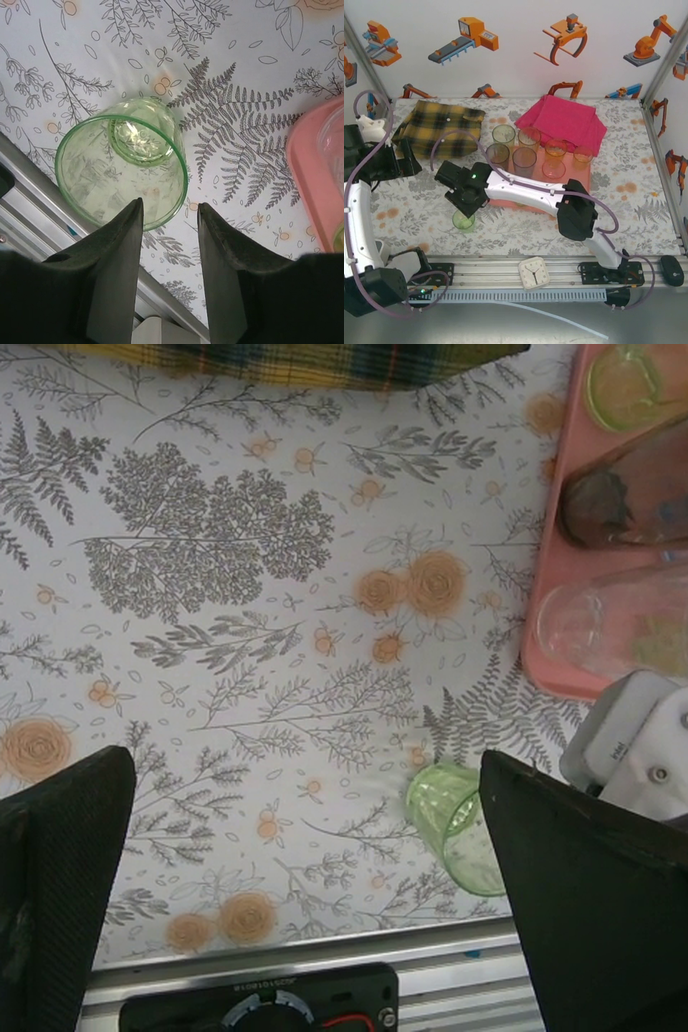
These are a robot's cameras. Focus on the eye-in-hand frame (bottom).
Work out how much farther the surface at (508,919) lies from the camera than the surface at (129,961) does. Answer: Subtracting the depth of the surface at (129,961) from that of the surface at (508,919) gives 3.4 inches.
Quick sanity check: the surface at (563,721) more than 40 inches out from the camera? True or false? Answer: false
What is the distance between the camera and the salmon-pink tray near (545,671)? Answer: The salmon-pink tray near (545,671) appears at a camera distance of 16.8 inches.
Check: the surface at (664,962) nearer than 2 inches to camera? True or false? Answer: false
